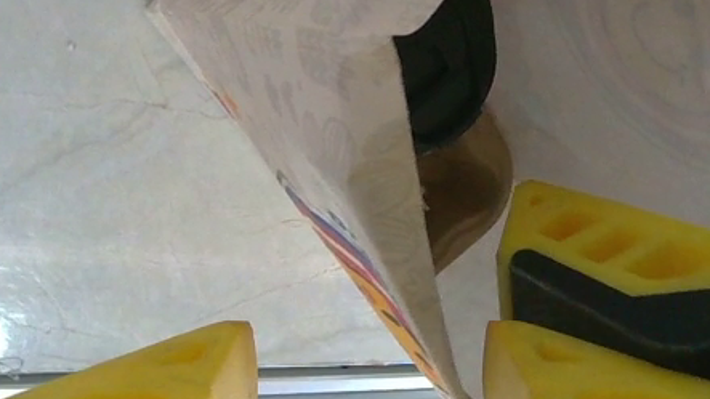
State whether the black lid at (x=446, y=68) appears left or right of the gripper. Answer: Right.
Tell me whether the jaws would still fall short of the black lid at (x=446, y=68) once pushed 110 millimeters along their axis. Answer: Yes.
